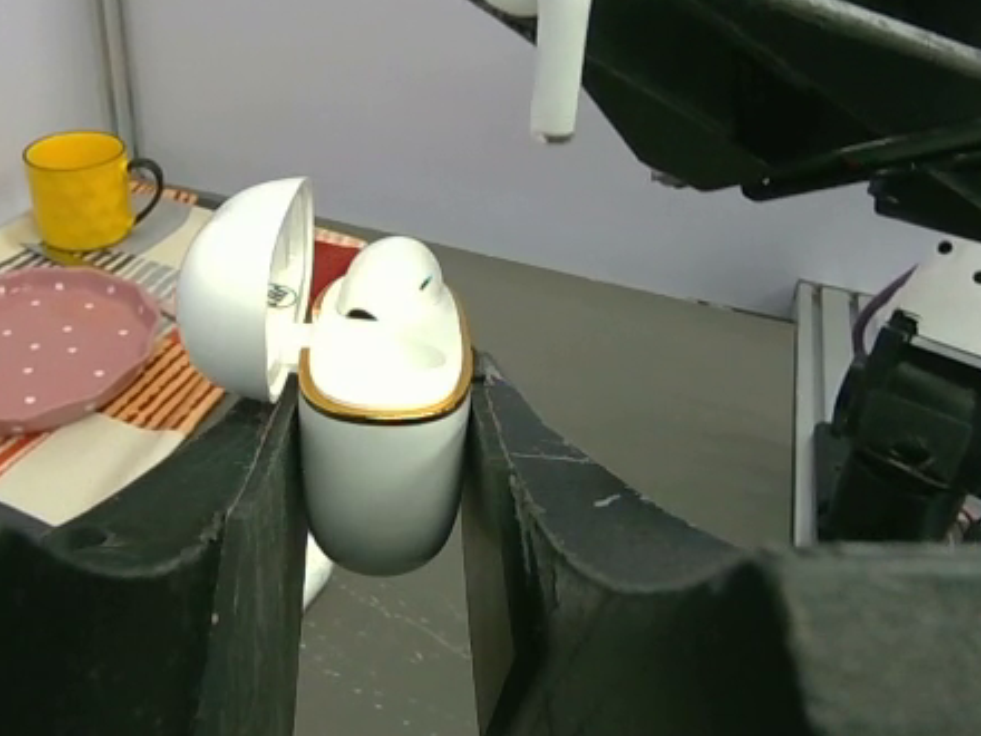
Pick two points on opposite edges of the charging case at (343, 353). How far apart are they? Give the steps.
Real span ≈ 5.1 cm
Edges: (236, 197), (454, 513)
Span in the image = √((454 − 236)² + (513 − 197)²) = 384 px
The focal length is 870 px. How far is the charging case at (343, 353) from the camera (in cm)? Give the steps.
Distance from the camera = focal length × real span ÷ span in the image = 870 × 5.1 ÷ 384 = 11.6 cm
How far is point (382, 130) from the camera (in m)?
0.873
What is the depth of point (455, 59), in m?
0.809
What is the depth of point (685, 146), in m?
0.152
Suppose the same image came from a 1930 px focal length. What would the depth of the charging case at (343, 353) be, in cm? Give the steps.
Distance from the camera = focal length × real span ÷ span in the image = 1930 × 5.1 ÷ 384 = 25.6 cm
